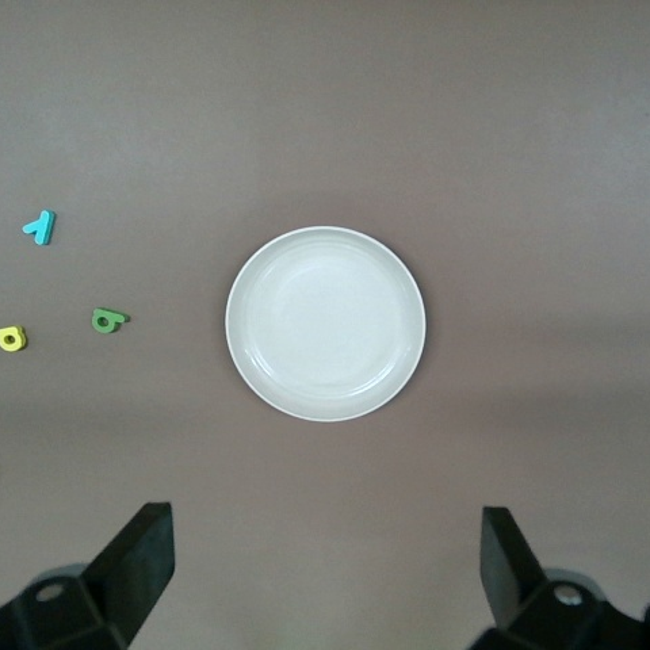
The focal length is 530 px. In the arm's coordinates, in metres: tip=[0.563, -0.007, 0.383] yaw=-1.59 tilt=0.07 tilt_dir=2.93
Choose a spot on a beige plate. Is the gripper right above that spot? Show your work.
Beige plate: pixel (325, 324)
Going straight down, the gripper lands at: (356, 318)
Error right in the picture: about -0.032 m
Error up in the picture: about -0.007 m
Picture right, in the arm's axes = (cos(yaw), sin(yaw)) = (cos(-1.59), sin(-1.59)) = (-0.019, -1.000)
Picture up, in the arm's axes = (-sin(yaw), cos(yaw)) = (1.000, -0.019)
Move = error right * picture right + error up * picture up = -0.032 * (-0.019, -1.000) + (-0.007) * (1.000, -0.019) = (-0.006, 0.032) m
Target = tip + move = (0.563, -0.007) + (-0.006, 0.032) = (0.557, 0.025) m
Length of the move = sqrt((-0.006)^2 + 0.032^2) = 0.033 m
Lined up (within 0.02 m)? 0.033 >= 0.02, so no
